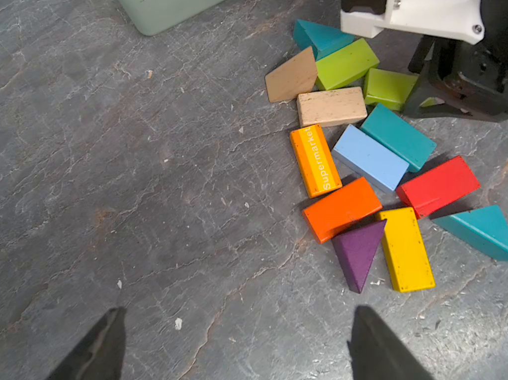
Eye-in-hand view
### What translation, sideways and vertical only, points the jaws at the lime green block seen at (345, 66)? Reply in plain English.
Relative to where the gripper currently aims, the lime green block seen at (345, 66) lies 10.6 cm to the right and 0.7 cm up.

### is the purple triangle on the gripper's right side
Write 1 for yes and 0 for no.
1

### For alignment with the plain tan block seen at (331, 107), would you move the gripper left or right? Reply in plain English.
The plain tan block seen at (331, 107) lies to the gripper's right.

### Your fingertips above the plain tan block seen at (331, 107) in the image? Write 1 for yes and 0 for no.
0.

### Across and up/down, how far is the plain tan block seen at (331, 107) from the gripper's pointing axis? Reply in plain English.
In the gripper's frame, pointing the fingers straight at the plain tan block seen at (331, 107) calls for a shift of 9.0 cm to the right and 2.2 cm down.

